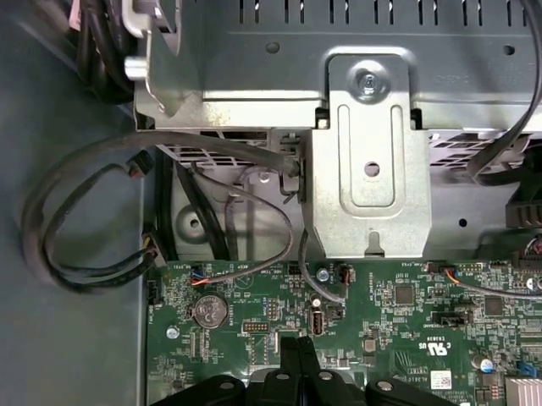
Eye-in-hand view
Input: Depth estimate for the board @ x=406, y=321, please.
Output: ~21.1 cm
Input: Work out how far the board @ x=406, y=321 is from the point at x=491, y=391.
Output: ~6.8 cm
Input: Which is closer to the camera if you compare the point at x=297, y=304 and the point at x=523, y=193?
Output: the point at x=523, y=193
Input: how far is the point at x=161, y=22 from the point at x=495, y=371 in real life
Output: ~25.9 cm
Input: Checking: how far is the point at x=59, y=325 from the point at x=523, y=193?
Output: ~21.5 cm
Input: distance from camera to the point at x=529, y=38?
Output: ~13.9 cm
